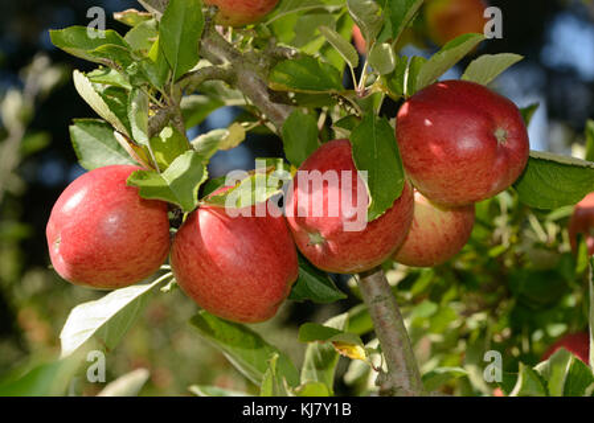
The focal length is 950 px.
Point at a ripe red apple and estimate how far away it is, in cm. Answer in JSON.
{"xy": [343, 216], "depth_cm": 51.0}
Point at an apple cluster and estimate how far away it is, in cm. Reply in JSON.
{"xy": [265, 247], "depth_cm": 52.3}
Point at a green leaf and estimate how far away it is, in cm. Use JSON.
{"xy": [244, 348], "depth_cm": 60.5}
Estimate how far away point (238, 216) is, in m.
0.523
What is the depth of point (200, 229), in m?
0.517
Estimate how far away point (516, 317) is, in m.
0.732
